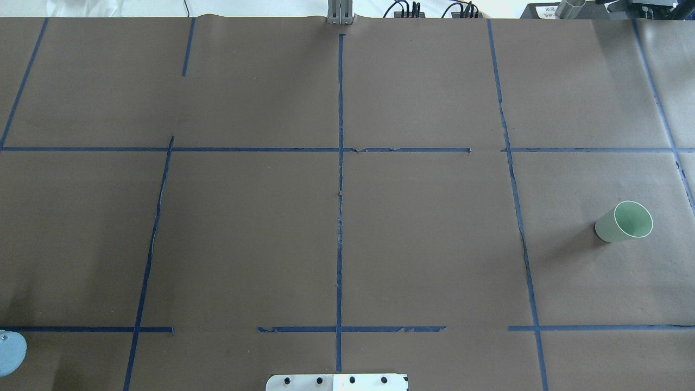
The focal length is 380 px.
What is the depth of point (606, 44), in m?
1.017
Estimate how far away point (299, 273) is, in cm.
79.5
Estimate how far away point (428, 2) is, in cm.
120.3
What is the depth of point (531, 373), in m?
0.730
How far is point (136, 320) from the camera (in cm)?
76.1
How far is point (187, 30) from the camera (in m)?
1.025
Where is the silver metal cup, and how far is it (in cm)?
(567, 9), 107.6 cm
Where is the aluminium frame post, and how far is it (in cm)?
(339, 12), 98.8 cm
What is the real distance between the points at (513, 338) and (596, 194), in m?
0.385
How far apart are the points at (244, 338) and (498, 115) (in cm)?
77.1
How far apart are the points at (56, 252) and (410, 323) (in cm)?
75.7
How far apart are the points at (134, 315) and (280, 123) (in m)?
0.519
